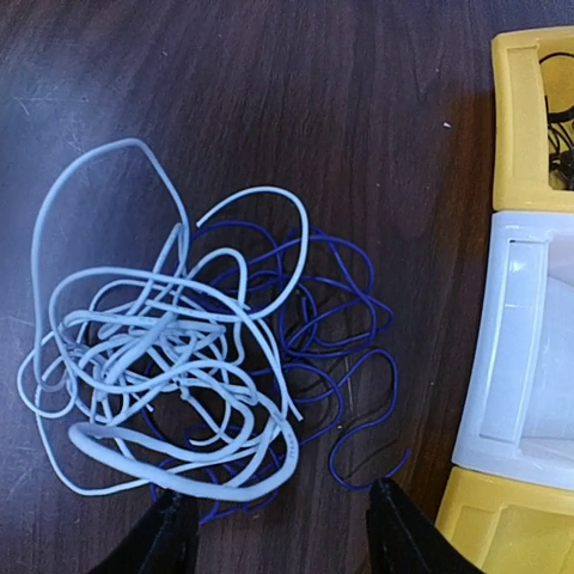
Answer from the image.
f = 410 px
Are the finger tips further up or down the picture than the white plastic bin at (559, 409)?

Down.

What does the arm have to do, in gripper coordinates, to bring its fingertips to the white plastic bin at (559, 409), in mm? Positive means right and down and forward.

(177, 68, 95)

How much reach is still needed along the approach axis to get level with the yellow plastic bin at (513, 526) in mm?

53

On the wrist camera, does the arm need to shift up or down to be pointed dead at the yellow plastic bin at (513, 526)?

down

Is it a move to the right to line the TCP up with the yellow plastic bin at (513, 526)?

Yes.

